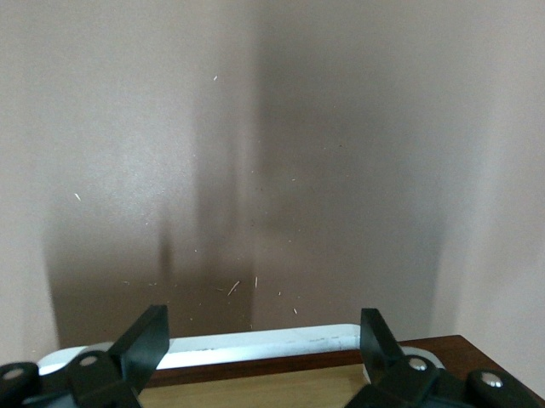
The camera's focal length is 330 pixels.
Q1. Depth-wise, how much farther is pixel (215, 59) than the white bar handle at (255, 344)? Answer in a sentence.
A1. Pixel (215, 59) is 90 millimetres farther back.

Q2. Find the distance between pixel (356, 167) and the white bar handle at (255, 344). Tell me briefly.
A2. Just about 187 millimetres.

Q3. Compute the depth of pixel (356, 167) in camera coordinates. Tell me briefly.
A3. 299 millimetres, roughly.

